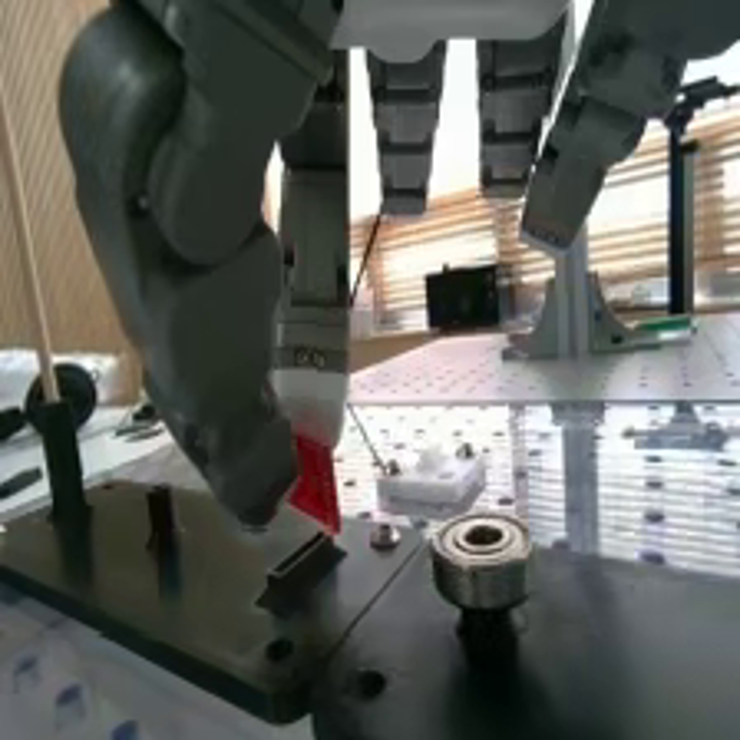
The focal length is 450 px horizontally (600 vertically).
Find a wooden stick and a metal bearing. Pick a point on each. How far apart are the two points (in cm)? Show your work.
Wooden stick: at (34, 298), depth ≈ 20.3 cm
Metal bearing: at (480, 559), depth ≈ 9.5 cm
Difference in the image plane ≈ 18.4 cm
Depth difference = 20.3 - 9.5 = 10.8 cm
Straight-line distance = sqrt(difference in the image plane^2 + depth difference^2) = sqrt(18.4^2 + 10.8^2) = 21.3 cm
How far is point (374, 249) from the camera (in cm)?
320.7
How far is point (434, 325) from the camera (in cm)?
270.9
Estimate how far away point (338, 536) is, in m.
0.154
